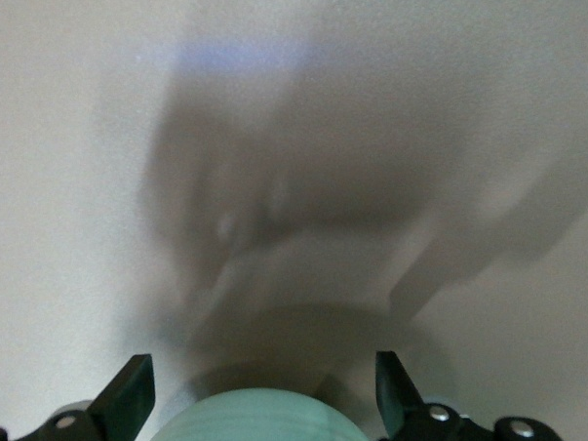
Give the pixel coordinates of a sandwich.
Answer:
not visible
